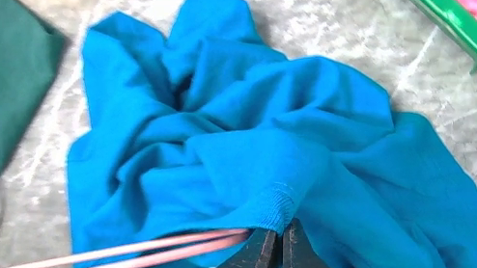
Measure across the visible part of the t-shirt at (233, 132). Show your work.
Actual size ≈ 29.5 cm
Edge pixels: (88, 112), (458, 163)
Size in the image = √((458 - 88)² + (163 - 112)²) = 373 px
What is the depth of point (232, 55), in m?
0.26
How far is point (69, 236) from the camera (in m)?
0.36
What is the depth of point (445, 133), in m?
0.26
